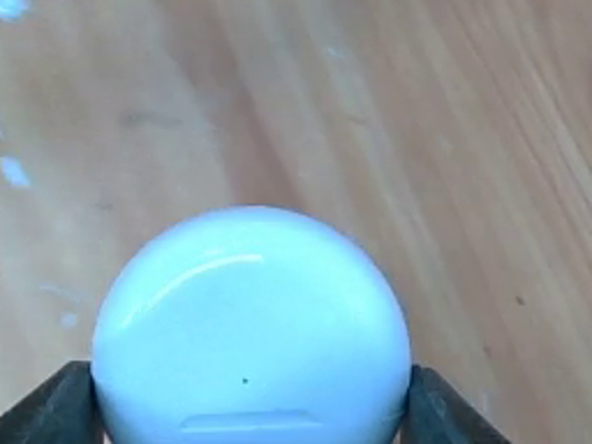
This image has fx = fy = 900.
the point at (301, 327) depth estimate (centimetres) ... 12.9
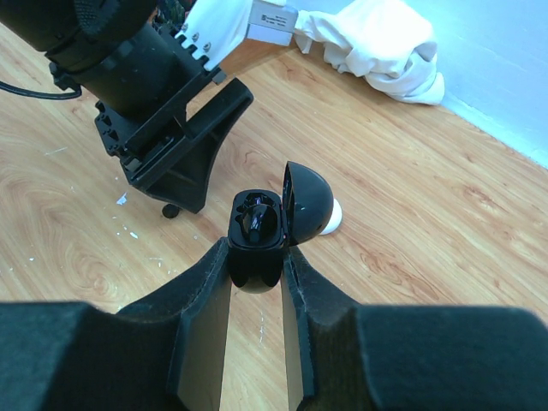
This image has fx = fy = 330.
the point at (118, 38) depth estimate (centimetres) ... 17.5
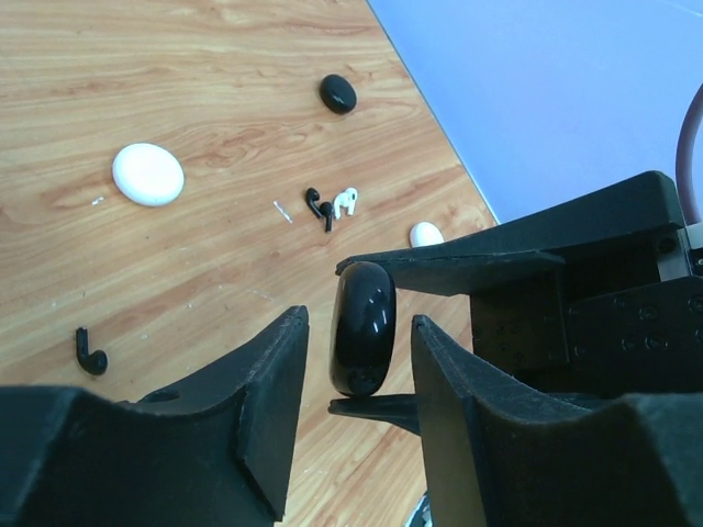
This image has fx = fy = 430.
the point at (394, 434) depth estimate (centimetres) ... 40.0
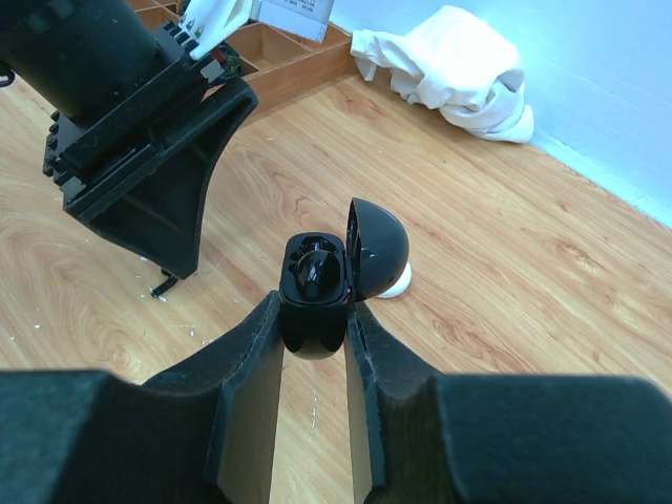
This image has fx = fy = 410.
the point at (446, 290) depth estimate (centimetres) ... 36.2
